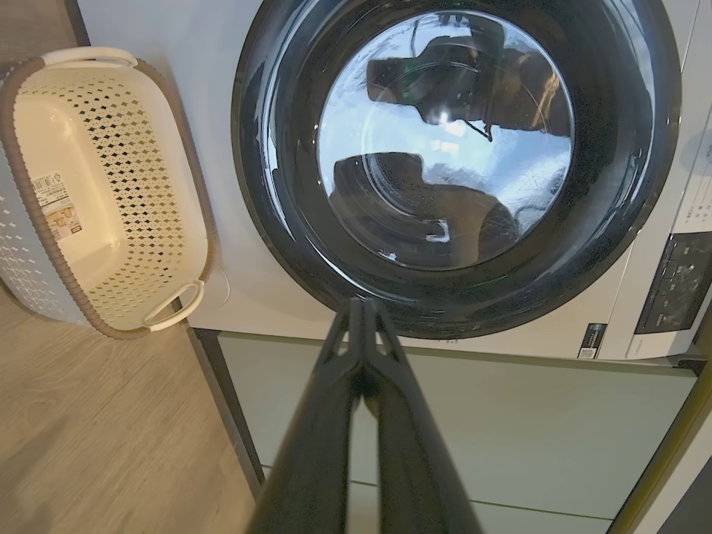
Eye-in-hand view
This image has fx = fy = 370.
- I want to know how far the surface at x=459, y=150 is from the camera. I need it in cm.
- about 43.0 cm
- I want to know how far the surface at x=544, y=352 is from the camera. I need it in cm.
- about 51.3 cm
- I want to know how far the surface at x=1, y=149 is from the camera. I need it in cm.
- about 29.1 cm
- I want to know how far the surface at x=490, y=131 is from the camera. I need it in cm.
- about 41.2 cm
